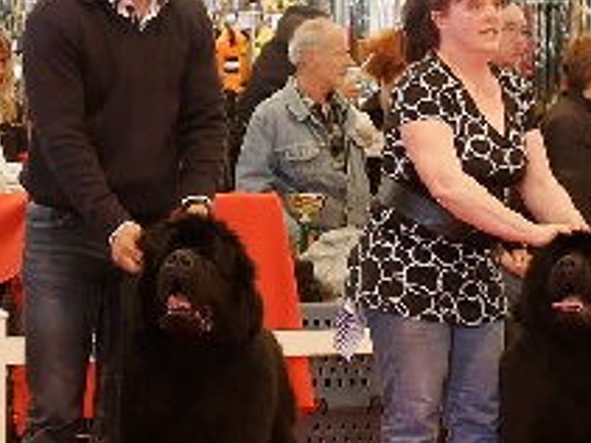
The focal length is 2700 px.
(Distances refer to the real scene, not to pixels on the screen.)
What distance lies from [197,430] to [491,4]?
4.45 ft

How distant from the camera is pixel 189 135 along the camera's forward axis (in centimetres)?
658

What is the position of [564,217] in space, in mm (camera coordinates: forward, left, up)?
(6852, -672, 10)

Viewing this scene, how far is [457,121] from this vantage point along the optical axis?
675cm

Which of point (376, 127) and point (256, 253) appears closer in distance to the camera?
point (256, 253)

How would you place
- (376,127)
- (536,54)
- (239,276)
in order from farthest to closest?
(536,54) > (376,127) > (239,276)

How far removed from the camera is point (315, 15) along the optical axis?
1111 cm

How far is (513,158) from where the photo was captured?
22.4ft

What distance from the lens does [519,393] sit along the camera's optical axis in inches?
264

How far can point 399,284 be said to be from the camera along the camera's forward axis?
6.76 metres

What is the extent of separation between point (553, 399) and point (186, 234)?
106cm

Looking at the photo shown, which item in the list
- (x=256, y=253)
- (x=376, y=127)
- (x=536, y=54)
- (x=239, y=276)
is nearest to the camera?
(x=239, y=276)

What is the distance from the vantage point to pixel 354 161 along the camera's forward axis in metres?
9.98

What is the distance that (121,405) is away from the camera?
21.0 ft

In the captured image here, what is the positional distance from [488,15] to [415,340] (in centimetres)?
83

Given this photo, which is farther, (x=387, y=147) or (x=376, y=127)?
(x=376, y=127)

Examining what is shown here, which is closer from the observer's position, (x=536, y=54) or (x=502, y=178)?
(x=502, y=178)

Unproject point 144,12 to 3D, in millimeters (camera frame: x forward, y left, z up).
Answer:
(6498, 364, 503)

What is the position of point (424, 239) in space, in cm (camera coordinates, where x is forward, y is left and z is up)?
(676, -32, -5)

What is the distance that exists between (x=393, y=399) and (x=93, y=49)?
1203 mm

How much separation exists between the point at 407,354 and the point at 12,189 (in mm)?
2648

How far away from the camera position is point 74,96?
251 inches

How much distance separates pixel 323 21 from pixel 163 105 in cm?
335
